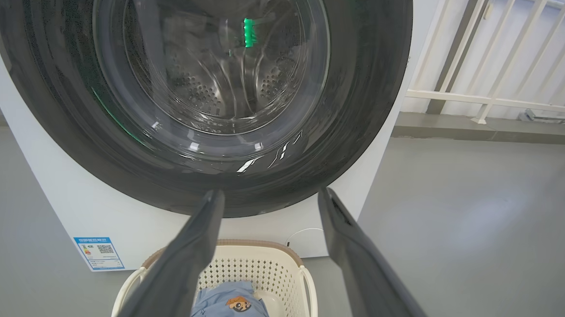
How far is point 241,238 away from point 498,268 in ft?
2.279

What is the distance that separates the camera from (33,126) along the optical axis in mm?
299

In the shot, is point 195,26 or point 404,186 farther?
point 404,186

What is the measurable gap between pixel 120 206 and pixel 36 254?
350 mm

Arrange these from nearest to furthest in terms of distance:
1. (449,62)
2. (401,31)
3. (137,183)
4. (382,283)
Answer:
(382,283) < (401,31) < (137,183) < (449,62)

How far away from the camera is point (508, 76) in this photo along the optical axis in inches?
51.69

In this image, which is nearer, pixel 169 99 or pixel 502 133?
pixel 169 99

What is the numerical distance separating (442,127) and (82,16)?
156.5 centimetres

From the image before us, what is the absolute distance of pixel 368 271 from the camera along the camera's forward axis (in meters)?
0.067

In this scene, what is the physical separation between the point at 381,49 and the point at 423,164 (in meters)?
0.948

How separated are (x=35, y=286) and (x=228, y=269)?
1.324 ft

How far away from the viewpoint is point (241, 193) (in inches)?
14.80

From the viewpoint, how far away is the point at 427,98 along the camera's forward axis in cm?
136.9

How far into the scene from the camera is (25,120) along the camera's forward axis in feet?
0.964

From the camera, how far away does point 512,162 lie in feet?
3.836

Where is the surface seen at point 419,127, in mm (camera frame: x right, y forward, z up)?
(749, 1308, 171)

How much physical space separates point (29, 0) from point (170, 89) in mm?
173

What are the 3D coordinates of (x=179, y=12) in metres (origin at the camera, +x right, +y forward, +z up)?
(-0.134, 0.300, 0.192)

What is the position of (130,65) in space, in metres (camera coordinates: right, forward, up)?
(-0.208, 0.314, 0.128)

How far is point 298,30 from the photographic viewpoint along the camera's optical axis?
12.44 inches

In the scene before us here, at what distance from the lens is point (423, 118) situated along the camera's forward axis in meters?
1.425

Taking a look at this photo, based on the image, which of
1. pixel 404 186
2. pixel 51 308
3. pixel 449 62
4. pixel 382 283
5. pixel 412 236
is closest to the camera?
pixel 382 283

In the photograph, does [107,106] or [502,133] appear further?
[502,133]
